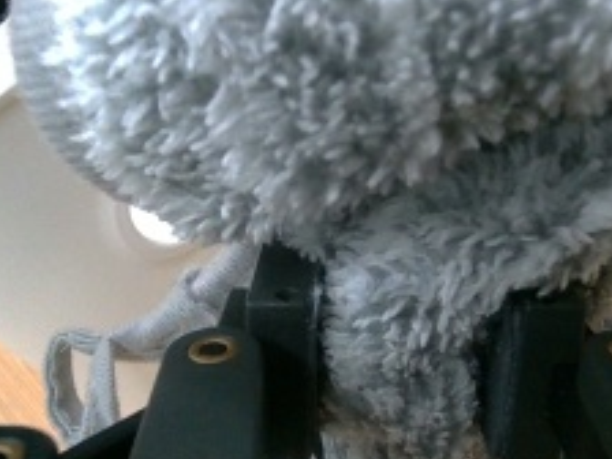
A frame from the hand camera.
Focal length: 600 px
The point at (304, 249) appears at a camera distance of 80mm.
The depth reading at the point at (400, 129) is 62mm.
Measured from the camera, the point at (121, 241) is 193mm away.
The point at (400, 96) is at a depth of 60mm.
